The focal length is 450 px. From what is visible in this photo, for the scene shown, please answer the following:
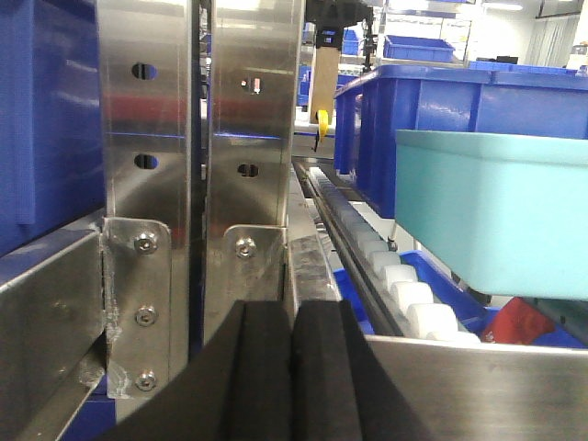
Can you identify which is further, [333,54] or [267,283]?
[333,54]

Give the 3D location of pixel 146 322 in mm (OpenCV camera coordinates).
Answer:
(-88, 76, 289)

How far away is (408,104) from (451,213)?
0.198m

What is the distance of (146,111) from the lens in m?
0.249

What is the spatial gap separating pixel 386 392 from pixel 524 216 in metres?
0.240

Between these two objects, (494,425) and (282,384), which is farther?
(494,425)

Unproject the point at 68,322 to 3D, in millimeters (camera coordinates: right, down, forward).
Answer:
(-114, 63, 240)

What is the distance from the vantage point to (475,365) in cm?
17.0

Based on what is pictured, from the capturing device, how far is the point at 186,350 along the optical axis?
0.987 feet

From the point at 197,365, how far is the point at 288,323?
2.5 cm

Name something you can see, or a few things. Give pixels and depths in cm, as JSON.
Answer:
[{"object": "white rollers", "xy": [411, 299], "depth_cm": 29.3}]

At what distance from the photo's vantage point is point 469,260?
30.8cm

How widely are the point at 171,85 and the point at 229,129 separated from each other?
1.53 inches

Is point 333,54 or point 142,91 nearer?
point 142,91

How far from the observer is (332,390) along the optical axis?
8.0 cm

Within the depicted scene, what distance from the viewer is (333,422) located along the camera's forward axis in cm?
7.2

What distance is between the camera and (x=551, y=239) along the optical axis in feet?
0.935

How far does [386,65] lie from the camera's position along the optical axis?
49.3 centimetres
